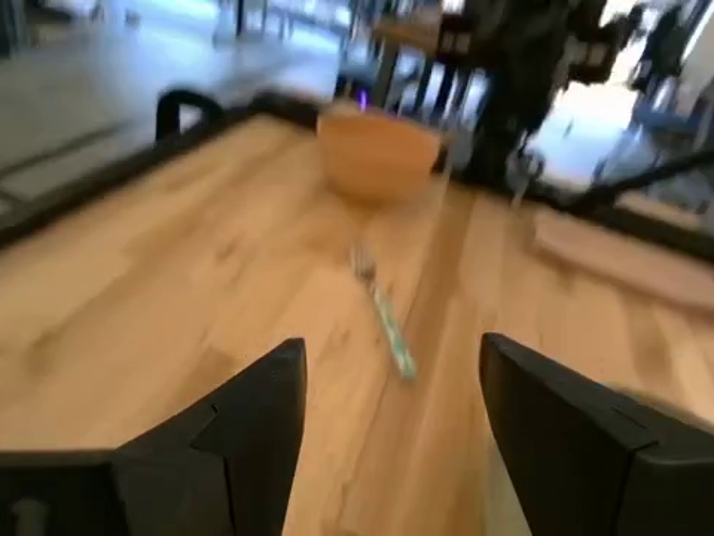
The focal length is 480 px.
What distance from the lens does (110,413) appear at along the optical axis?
287 mm

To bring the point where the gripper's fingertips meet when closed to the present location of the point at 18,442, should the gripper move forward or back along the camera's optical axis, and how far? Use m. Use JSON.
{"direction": "forward", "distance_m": 0.150}

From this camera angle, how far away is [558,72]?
50.5cm

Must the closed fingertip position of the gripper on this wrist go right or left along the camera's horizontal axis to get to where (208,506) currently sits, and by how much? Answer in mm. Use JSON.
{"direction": "left", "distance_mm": 24}

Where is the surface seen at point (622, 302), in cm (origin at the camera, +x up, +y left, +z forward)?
(-3.9, -29.4, 53.8)

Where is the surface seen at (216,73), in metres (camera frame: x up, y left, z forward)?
(1.453, 1.055, 3.591)

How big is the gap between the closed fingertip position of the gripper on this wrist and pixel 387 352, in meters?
0.28

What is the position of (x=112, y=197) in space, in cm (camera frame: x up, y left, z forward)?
(7.1, 24.6, 47.8)

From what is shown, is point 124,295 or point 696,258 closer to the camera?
point 124,295

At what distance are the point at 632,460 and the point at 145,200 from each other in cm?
50.5

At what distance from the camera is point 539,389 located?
8.0cm

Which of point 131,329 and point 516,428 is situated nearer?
point 516,428

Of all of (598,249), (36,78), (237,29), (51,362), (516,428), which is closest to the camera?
(516,428)

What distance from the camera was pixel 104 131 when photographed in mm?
2436

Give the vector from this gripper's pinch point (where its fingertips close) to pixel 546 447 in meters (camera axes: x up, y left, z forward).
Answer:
(-0.009, -0.023, -0.032)

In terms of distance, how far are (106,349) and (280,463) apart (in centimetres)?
29.4

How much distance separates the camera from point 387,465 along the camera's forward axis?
0.30 m

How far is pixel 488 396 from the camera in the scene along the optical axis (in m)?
0.10

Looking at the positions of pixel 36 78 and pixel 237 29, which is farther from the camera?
pixel 237 29

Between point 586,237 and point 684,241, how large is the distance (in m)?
0.17

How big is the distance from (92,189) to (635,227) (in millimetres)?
692

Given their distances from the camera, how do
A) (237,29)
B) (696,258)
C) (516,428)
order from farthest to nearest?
1. (237,29)
2. (696,258)
3. (516,428)

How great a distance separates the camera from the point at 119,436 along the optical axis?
0.909ft

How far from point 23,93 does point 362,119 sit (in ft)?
9.19

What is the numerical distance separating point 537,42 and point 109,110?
273.8cm

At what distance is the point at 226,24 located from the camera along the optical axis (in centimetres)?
475.9

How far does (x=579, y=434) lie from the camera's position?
69 mm
